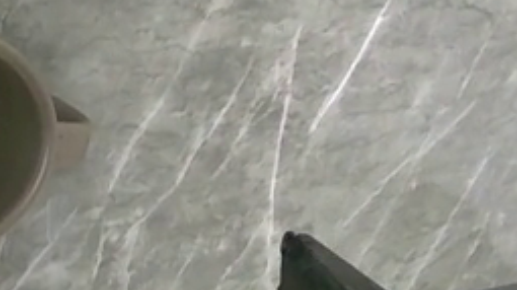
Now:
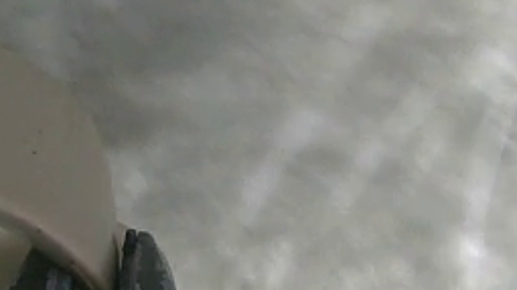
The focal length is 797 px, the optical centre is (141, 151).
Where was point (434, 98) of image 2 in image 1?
[238, 96]
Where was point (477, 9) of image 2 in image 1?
[263, 31]
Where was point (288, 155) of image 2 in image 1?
[142, 132]
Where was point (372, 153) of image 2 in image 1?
[198, 136]
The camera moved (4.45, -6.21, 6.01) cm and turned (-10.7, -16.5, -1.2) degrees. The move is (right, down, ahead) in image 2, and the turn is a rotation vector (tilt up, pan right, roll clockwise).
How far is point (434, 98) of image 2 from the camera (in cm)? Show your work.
In image 1: (238, 96)
Lens distortion: small
With the camera's turn undone = (238, 96) rotated by (10.7, 16.5, 1.2) degrees = (498, -65)
Parallax in y = -65 - 98 = -163 px
Pixels from centre = -65 - 151 = -216 px
Depth = (focal length * move down - pixels from centre * move ahead) / parallax = (797 * (-6.21) - (-216) * 6.01) / (-163) = (-4949.37 - (-1298.16)) / (-163) = -3651.21 / (-163) = 22.4 cm
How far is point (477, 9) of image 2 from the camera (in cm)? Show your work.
In image 1: (263, 31)
Lens distortion: small
With the camera's turn undone = (263, 31) rotated by (10.7, 16.5, 1.2) degrees = (535, -143)
Parallax in y = -143 - 9 = -152 px
Pixels from centre = -143 - 151 = -294 px
Depth = (focal length * move down - pixels from centre * move ahead) / parallax = (797 * (-6.21) - (-294) * 6.01) / (-152) = (-4949.37 - (-1766.94)) / (-152) = -3182.43 / (-152) = 20.9 cm
